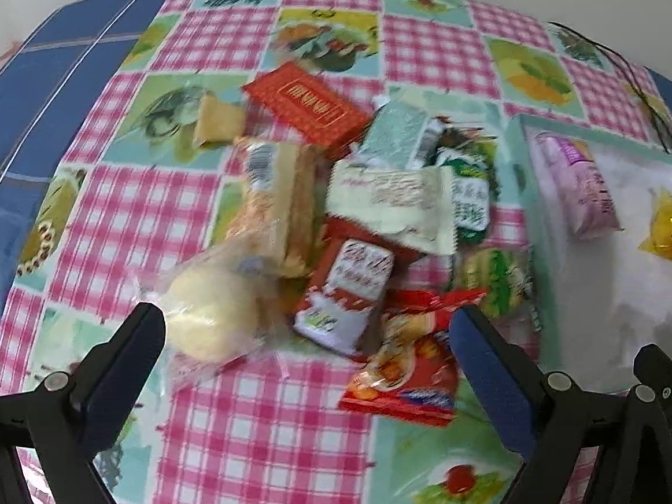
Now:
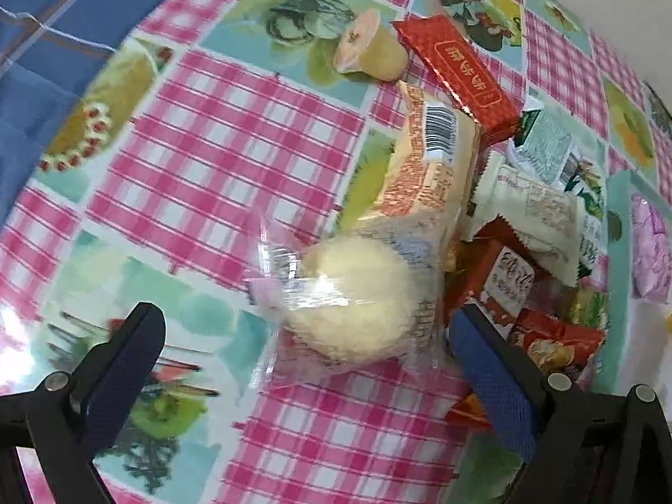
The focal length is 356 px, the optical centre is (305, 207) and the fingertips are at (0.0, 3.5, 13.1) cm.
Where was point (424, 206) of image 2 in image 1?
[249, 229]
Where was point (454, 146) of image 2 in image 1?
[272, 172]
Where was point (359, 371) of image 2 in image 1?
[241, 374]
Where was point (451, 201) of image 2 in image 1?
[274, 218]
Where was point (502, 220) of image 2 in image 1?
[338, 218]
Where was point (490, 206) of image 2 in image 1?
[336, 209]
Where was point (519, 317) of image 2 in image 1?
[381, 299]
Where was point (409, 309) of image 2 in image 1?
[231, 310]
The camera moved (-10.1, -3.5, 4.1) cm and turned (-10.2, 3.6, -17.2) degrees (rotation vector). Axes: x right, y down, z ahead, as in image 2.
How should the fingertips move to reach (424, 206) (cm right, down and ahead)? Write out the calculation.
Match in image 1: (249, 229)
Lens distortion: small
With the camera's turn undone = (249, 229) rotated by (10.2, -3.6, 17.2) degrees = (231, 145)
Parallax in x = 231 - 424 = -193 px
Pixels from centre = 231 - 305 = -74 px
Depth = (focal length · move right - pixels from centre · move ahead) / parallax = (356 · (-10.1) - (-74) · 4.1) / (-193) = (-3595.6 - (-303.4)) / (-193) = -3292.2 / (-193) = 17.1 cm
Right of the camera ≈ 6.0 cm
Down from the camera ≈ 0.0 cm
From the fingertips = (right, down, depth) - fingertips = (6.0, 0.0, 17.1) - (0.0, 3.5, 13.1) = (6.0, -3.5, 4.0) cm
Is that point where the fingertips would close? no
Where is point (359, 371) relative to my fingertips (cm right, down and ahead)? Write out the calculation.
Match in image 1: (241, 374)
Lens distortion: too large to triangulate
Depth by eye ≈ 16.6 cm
Right of the camera ≈ 2.8 cm
Down from the camera ≈ 8.4 cm
From the fingertips = (right, down, depth) - fingertips = (2.8, 8.4, 16.6) - (0.0, 3.5, 13.1) = (2.8, 4.9, 3.5) cm
Is that point where the fingertips would close? no
